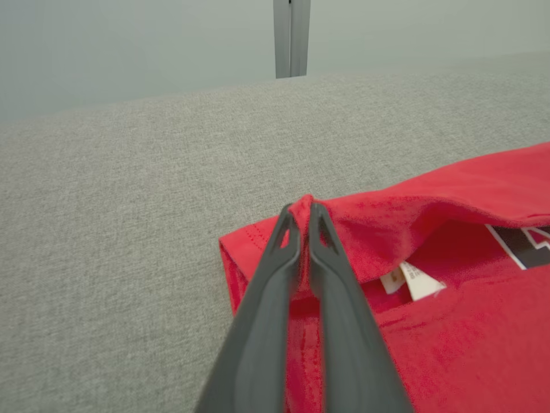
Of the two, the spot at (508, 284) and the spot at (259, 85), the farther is the spot at (259, 85).
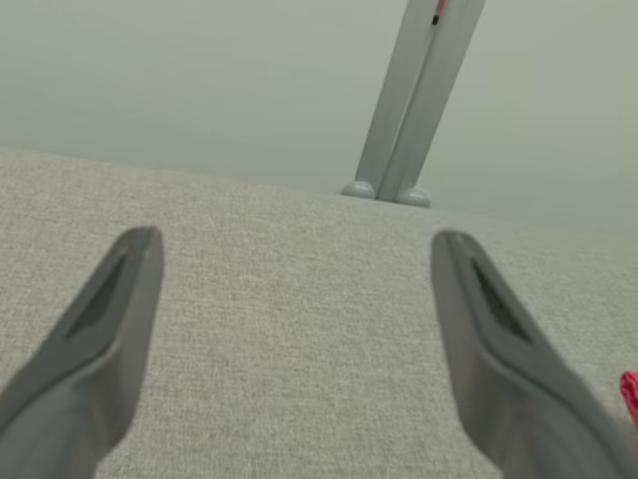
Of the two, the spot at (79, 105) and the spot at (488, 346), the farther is the spot at (79, 105).
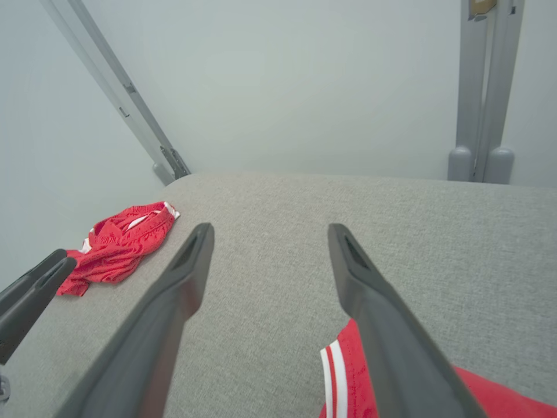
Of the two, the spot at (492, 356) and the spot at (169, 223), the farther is the spot at (169, 223).
